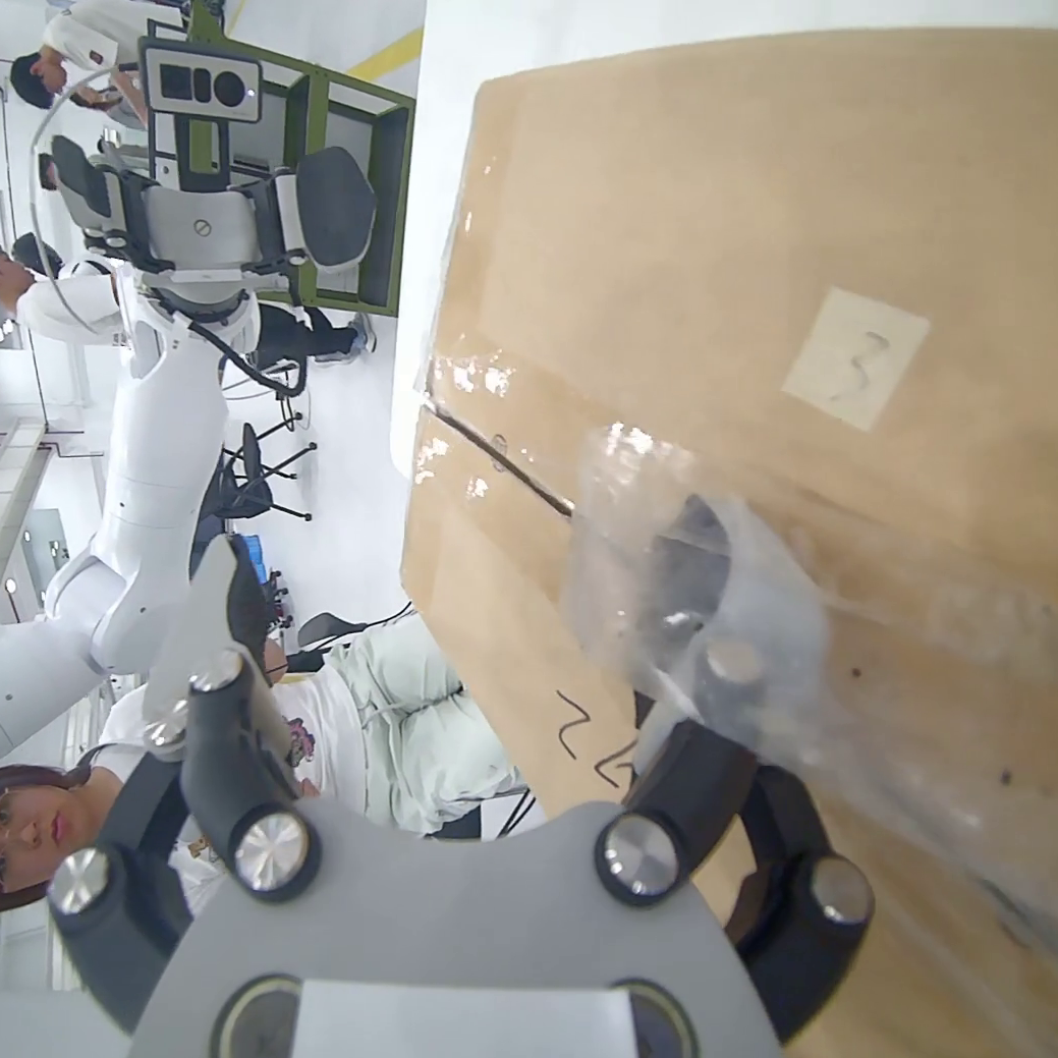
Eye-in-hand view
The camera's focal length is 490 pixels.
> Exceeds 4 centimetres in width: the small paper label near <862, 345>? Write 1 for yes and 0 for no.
0
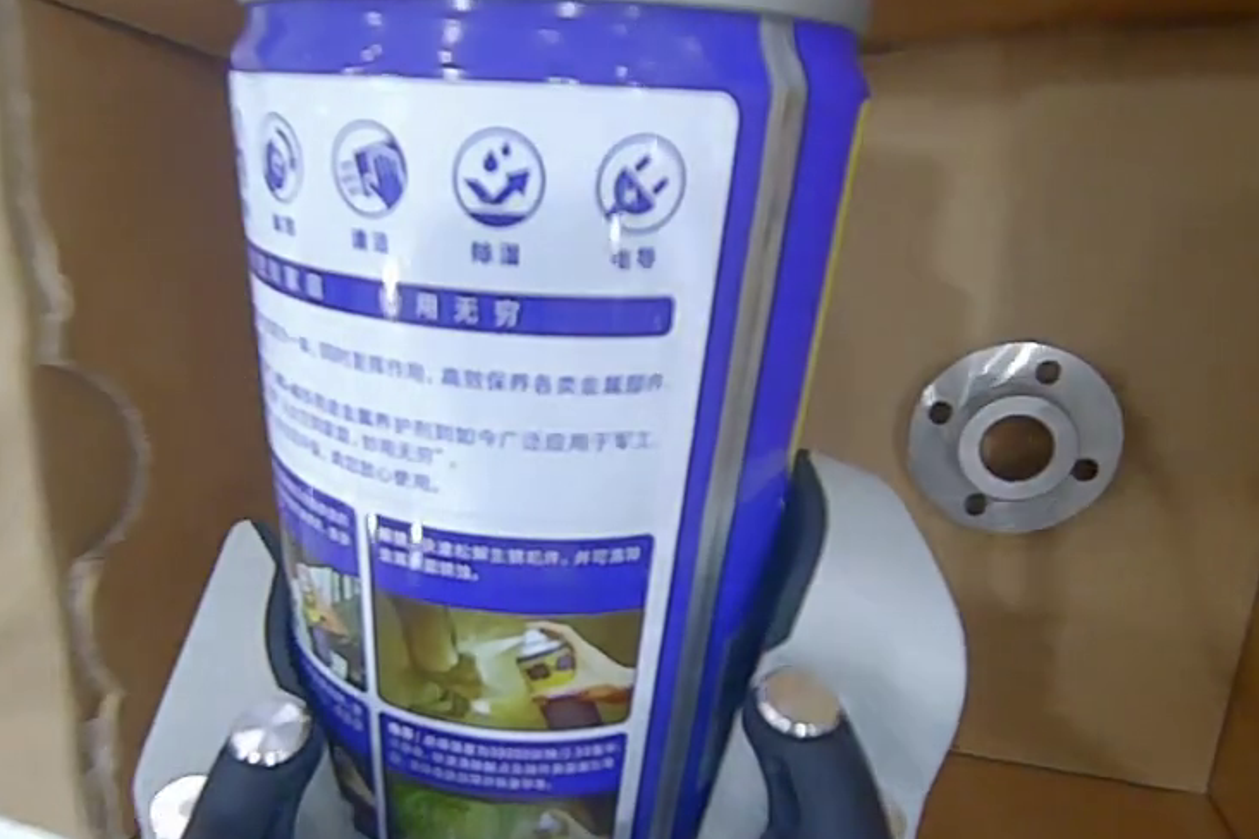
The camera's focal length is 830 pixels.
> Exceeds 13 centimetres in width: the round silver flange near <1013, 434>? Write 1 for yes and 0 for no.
0
